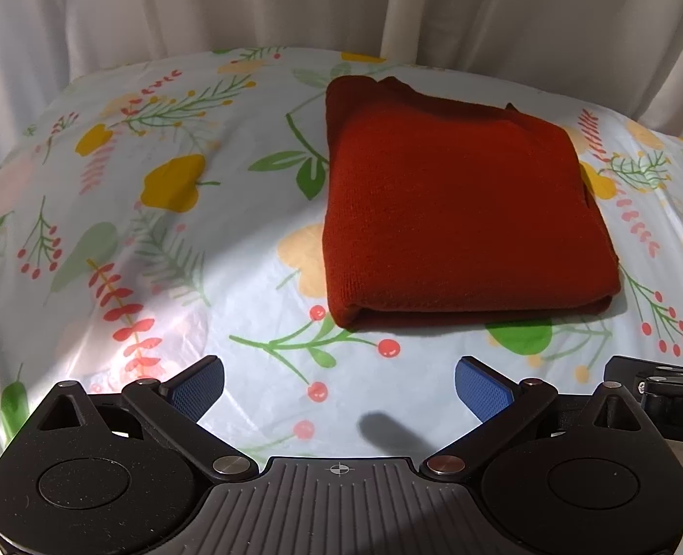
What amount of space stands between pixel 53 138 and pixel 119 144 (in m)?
0.17

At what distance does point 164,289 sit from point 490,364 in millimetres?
253

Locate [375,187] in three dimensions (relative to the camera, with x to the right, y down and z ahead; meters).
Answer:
(0.023, -0.060, 0.239)

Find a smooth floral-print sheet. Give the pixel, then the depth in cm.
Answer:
(93, 242), 29.1 cm

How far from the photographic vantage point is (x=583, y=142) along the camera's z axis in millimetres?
375

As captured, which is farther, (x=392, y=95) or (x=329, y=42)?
(x=329, y=42)

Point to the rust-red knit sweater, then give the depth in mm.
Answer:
(459, 213), 233 mm

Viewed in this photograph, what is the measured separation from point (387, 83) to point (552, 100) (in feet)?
0.92

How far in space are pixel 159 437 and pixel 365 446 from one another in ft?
0.54

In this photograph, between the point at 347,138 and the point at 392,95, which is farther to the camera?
the point at 392,95

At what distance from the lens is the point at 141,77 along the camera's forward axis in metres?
0.45

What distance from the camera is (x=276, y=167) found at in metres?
0.34

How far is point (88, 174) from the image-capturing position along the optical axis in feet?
1.13

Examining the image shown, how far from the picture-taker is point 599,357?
0.753 feet

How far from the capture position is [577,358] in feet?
0.76

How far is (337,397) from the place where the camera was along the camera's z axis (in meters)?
0.23

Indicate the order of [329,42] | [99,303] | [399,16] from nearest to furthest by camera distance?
[99,303]
[399,16]
[329,42]

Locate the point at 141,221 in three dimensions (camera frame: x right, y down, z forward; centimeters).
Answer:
(-18.7, -5.2, 30.3)

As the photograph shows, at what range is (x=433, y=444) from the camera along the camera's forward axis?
0.21 metres
